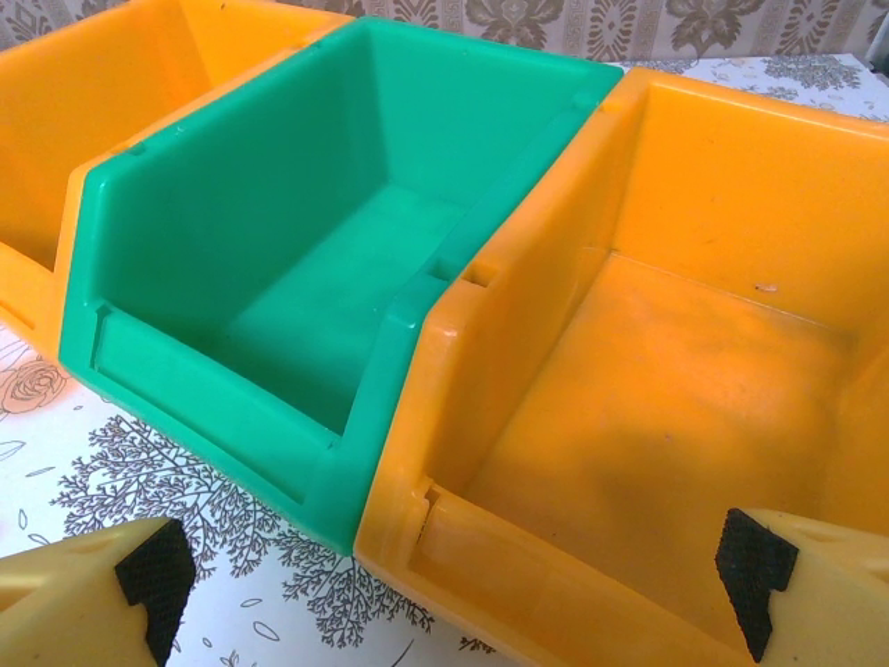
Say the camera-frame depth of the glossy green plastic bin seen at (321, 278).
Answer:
239 mm.
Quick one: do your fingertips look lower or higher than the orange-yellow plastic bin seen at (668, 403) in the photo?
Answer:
Lower.
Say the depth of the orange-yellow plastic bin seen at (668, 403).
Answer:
192 mm.
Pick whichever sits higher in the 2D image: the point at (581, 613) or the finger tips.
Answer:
The finger tips.
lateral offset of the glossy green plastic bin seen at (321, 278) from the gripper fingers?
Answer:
Left: 56 mm.
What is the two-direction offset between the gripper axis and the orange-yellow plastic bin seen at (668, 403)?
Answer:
Right: 78 mm, then down: 32 mm.
